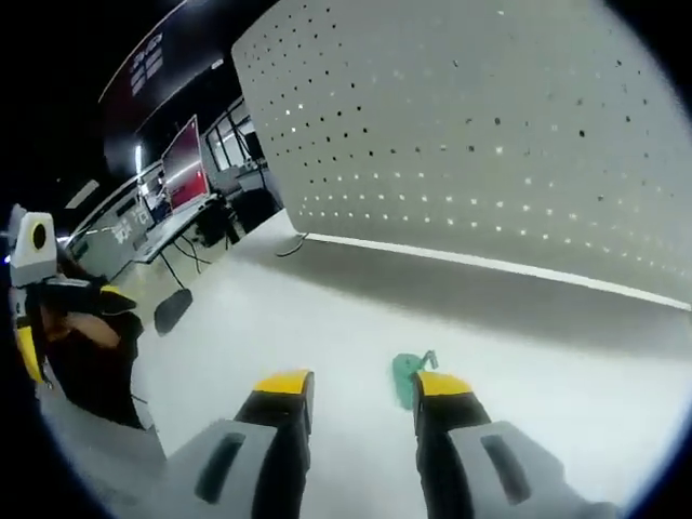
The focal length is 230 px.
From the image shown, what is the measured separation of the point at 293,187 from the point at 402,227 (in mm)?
177

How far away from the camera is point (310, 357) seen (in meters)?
0.195

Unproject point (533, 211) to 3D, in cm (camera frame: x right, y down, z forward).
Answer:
(15.6, -4.9, 15.9)

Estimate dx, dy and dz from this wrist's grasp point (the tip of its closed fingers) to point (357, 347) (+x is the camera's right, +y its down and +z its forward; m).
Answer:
(-0.013, 0.016, 0.065)

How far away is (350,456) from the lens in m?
0.116

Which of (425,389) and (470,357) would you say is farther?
(470,357)

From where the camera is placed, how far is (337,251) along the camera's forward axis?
32.5cm

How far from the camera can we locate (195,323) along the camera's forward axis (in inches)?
10.91

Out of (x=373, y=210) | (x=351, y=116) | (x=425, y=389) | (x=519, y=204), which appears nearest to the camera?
(x=425, y=389)

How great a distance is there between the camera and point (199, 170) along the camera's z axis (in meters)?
0.463

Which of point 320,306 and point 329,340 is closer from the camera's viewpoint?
point 329,340

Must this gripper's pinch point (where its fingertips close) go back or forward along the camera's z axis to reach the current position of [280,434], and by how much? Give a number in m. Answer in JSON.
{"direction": "back", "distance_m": 0.076}

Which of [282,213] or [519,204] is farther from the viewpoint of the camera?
[282,213]

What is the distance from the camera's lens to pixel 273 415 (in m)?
0.060

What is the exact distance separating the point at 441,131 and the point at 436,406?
0.198 metres

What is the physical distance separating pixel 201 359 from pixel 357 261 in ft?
0.791

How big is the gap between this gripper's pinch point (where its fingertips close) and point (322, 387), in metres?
0.073

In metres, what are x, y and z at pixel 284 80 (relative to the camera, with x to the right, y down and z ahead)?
(-0.091, -0.227, 0.200)

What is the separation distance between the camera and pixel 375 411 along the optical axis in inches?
5.59

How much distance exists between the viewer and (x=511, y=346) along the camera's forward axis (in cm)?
14.8

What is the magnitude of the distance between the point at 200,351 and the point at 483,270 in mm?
354

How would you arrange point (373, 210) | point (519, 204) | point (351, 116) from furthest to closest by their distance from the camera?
point (373, 210)
point (351, 116)
point (519, 204)

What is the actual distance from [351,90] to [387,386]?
268mm

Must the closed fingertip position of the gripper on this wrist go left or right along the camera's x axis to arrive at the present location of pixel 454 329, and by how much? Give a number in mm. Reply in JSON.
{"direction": "right", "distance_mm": 70}

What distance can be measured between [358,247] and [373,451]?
0.254 m

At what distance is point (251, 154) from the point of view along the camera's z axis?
7.718 ft

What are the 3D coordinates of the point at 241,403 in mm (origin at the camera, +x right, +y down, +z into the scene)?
(-110, 128, 164)
